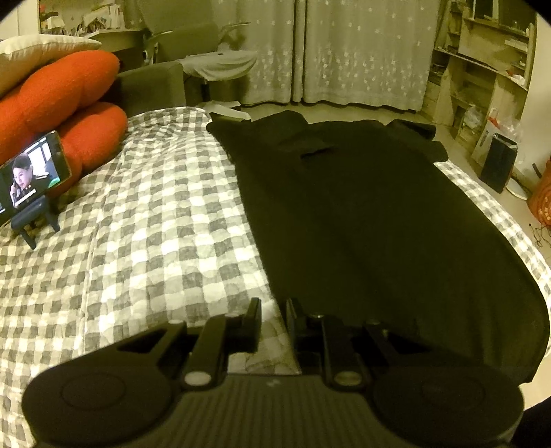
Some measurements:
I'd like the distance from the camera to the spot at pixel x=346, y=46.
1426 millimeters
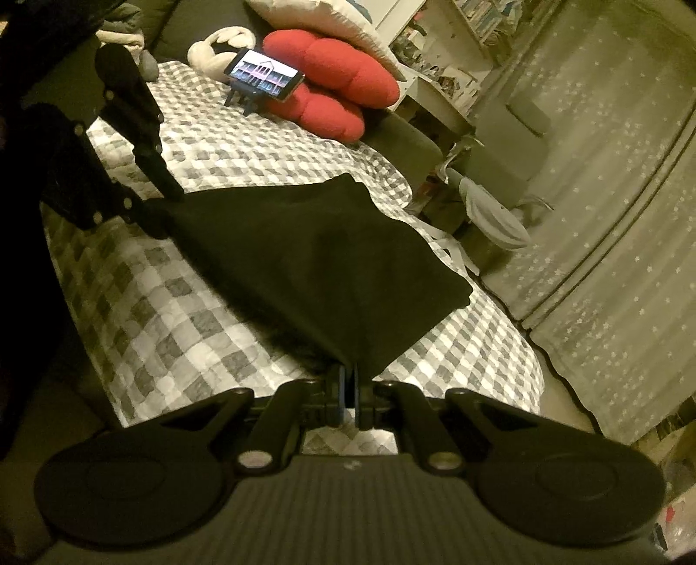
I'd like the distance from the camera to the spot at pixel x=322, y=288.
220 millimeters
